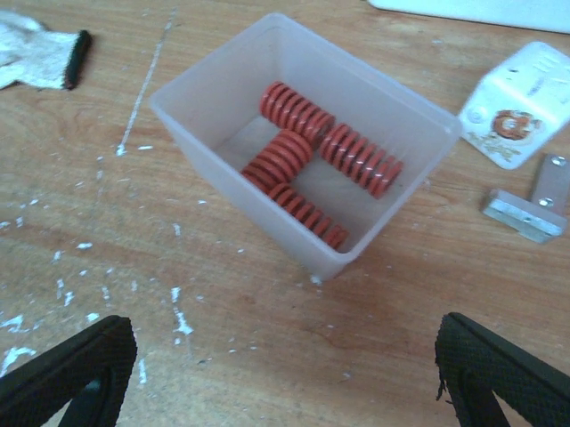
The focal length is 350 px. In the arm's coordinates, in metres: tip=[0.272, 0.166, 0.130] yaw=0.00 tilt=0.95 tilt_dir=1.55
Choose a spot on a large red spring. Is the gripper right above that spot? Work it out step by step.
Large red spring: at (347, 150)
Where the gripper would land: (284, 363)
Error right in the image ≈ 0.042 m
Error up in the image ≈ 0.130 m
Image right, in the arm's axes = (cos(yaw), sin(yaw)) = (cos(0.00), sin(0.00)) = (1.000, 0.000)
Image up, in the arm's axes = (-sin(yaw), cos(yaw)) = (0.000, 1.000)
Move = error right × image right + error up × image up = 0.042 × (1.000, 0.000) + 0.130 × (0.000, 1.000) = (0.042, 0.130) m
Goal = tip + move = (0.272, 0.166) + (0.042, 0.130) = (0.314, 0.296) m
Length of the move = √(0.042² + 0.130²) = 0.137 m
Lined up (within 0.02 m)? 0.137 ≥ 0.02, so no
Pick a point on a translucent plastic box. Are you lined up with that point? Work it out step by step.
Translucent plastic box: at (208, 107)
Where the gripper would land: (284, 363)
Error right in the image ≈ -0.051 m
Error up in the image ≈ 0.154 m
Image right, in the arm's axes = (cos(yaw), sin(yaw)) = (cos(0.00), sin(0.00)) = (1.000, 0.000)
Image up, in the arm's axes = (-sin(yaw), cos(yaw)) = (0.000, 1.000)
Move = error right × image right + error up × image up = -0.051 × (1.000, 0.000) + 0.154 × (0.000, 1.000) = (-0.051, 0.154) m
Goal = tip + move = (0.272, 0.166) + (-0.051, 0.154) = (0.221, 0.320) m
Length of the move = √((-0.051)² + 0.154²) = 0.162 m
Lined up (within 0.02 m)? 0.162 ≥ 0.02, so no
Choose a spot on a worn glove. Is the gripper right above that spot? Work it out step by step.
Worn glove: at (42, 58)
Where the gripper would land: (284, 363)
Error right in the image ≈ -0.211 m
Error up in the image ≈ 0.242 m
Image right, in the arm's axes = (cos(yaw), sin(yaw)) = (cos(0.00), sin(0.00)) = (1.000, 0.000)
Image up, in the arm's axes = (-sin(yaw), cos(yaw)) = (0.000, 1.000)
Move = error right × image right + error up × image up = -0.211 × (1.000, 0.000) + 0.242 × (0.000, 1.000) = (-0.211, 0.242) m
Goal = tip + move = (0.272, 0.166) + (-0.211, 0.242) = (0.061, 0.408) m
Length of the move = √((-0.211)² + 0.242²) = 0.321 m
Lined up (within 0.02 m)? 0.321 ≥ 0.02, so no
